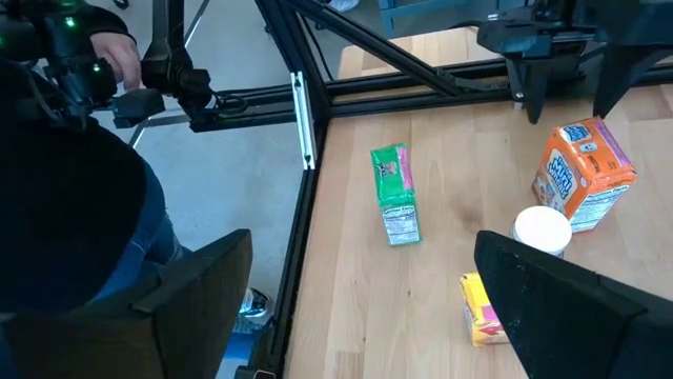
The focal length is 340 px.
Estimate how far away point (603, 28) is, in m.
0.279
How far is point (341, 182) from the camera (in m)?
0.531
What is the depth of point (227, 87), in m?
2.235
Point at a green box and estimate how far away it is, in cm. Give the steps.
Location: (395, 194)
Endpoints: (377, 198), (414, 192)
Apparent span = √((414 − 377)² + (198 − 192)²) = 37 px
True span ≈ 3.8 cm
Depth = focal length × true span / apparent span = 340 × 3.8 / 37 = 34.9 cm
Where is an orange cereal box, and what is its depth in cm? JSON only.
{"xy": [585, 177], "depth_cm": 30.6}
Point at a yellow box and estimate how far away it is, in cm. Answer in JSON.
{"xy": [487, 333], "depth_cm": 31.0}
